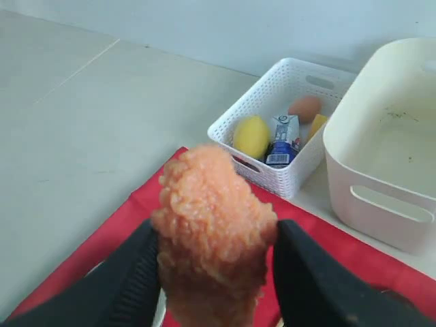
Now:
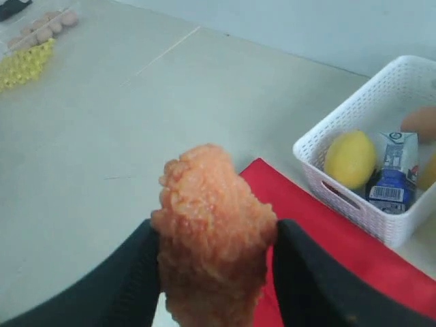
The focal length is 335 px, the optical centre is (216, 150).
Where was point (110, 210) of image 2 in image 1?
[46, 210]
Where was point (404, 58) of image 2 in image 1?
[285, 60]
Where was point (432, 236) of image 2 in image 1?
[312, 187]
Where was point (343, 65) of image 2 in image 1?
[244, 69]
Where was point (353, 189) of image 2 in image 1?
[255, 157]
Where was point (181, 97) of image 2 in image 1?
[106, 103]
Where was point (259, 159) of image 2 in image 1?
[182, 147]
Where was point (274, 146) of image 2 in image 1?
[195, 137]
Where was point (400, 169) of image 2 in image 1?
[286, 141]
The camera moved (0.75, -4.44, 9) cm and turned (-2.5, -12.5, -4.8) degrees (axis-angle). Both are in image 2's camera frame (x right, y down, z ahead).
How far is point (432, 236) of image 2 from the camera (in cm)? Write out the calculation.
In image 1: (312, 187)
Lens distortion: small
Without the rotation = (312, 187) rotated by (2.5, 12.5, 4.8) degrees = (394, 187)
Shift in y = 187 − 236 = -49 px
Pixels from centre = 187 − 150 = 37 px
Depth = (focal length × move down − pixels from centre × move ahead) ÷ shift = (335 × (-4.44) − 37 × 9) ÷ (-49) = (-1487.4 − 333) ÷ (-49) = -1820.4 ÷ (-49) = 37.2 cm
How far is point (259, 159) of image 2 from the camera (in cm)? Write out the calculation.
In image 1: (182, 147)
Lens distortion: small
Without the rotation = (182, 147) rotated by (2.5, 12.5, 4.8) degrees = (256, 133)
Shift in y = 133 − 159 = -26 px
Pixels from centre = 133 − 150 = -17 px
Depth = (focal length × move down − pixels from centre × move ahead) ÷ shift = (335 × (-4.44) − (-17) × 9) ÷ (-26) = (-1487.4 − (-153)) ÷ (-26) = -1334.4 ÷ (-26) = 51.3 cm
